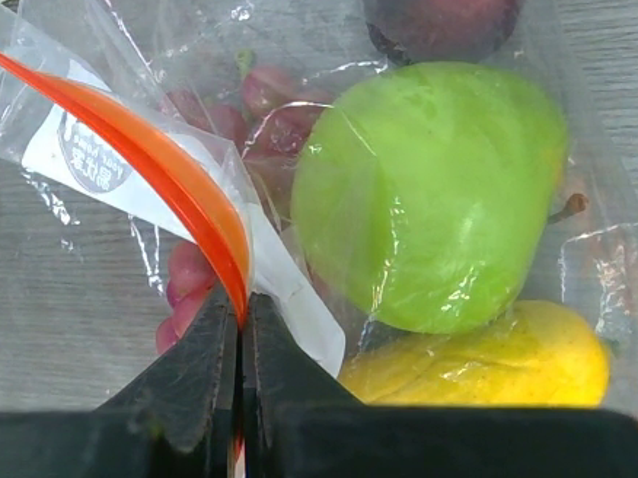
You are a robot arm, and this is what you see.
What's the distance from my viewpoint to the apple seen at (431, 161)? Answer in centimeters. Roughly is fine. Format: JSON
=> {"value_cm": 16}
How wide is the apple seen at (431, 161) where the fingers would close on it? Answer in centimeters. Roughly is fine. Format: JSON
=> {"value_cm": 7}
